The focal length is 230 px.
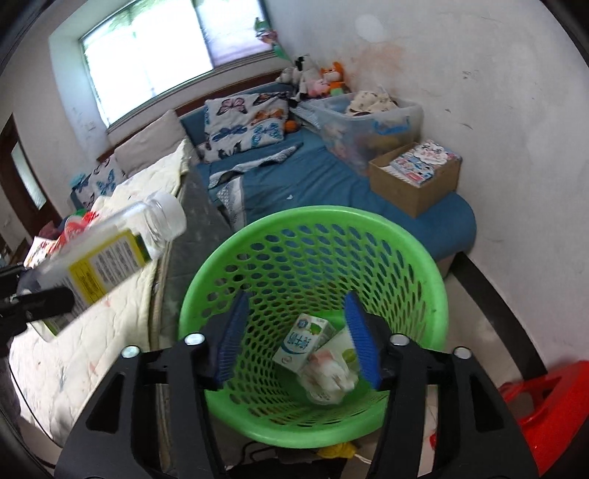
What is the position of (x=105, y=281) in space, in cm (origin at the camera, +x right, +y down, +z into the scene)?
(-13.0, 3.0, 11.2)

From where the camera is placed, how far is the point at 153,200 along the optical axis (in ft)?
0.518

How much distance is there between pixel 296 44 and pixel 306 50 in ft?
0.679

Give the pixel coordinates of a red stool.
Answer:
[548, 405]

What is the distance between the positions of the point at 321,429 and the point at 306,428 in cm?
1.3

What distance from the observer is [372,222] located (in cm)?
25.5

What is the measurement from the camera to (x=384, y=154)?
0.720 meters

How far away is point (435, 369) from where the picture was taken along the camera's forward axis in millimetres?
61

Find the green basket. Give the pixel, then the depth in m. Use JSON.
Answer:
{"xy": [437, 295], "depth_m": 0.167}

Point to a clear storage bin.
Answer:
(364,118)

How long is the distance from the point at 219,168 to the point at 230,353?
133.1 centimetres

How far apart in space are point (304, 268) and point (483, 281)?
0.737 meters

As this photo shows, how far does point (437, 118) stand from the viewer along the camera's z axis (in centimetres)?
59.5

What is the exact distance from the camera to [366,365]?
0.076 meters

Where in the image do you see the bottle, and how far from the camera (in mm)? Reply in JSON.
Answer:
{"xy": [110, 254], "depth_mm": 114}

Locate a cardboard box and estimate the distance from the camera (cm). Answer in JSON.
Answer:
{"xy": [415, 177], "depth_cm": 60.9}

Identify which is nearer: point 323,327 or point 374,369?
point 374,369

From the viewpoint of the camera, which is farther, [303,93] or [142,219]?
[303,93]

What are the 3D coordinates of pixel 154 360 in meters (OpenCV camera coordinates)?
(-0.054, 0.047, 0.064)

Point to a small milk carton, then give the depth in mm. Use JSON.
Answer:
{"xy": [299, 343], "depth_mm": 355}

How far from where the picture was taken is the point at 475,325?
615 millimetres

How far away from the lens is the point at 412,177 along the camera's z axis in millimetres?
618

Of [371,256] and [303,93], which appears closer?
[371,256]
